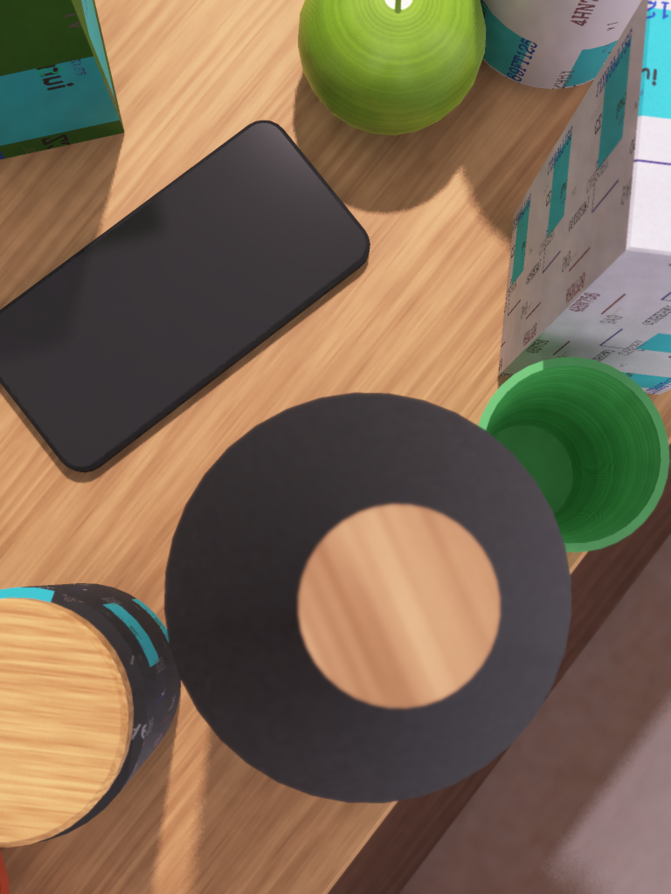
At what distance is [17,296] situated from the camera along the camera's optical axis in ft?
1.61

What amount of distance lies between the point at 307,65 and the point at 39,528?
0.22 m

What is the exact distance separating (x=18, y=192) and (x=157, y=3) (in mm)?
103

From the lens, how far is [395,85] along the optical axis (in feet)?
1.46

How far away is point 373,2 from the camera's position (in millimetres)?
437

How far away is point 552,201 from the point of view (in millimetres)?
412

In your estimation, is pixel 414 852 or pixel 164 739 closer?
pixel 164 739

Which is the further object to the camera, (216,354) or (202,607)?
(216,354)

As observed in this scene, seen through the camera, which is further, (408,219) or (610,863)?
(610,863)

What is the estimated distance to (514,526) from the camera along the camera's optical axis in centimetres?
22.8

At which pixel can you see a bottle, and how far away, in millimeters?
[368,597], 173 millimeters

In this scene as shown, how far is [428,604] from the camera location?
17.3cm

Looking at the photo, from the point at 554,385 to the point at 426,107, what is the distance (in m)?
0.12

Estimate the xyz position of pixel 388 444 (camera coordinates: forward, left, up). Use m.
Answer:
(0.228, -0.010, 0.000)

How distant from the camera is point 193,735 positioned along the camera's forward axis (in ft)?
1.56

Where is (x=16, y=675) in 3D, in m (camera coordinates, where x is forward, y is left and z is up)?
(0.347, 0.095, -0.068)

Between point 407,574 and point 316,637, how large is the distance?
1.6 cm

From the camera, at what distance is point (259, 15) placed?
507 mm
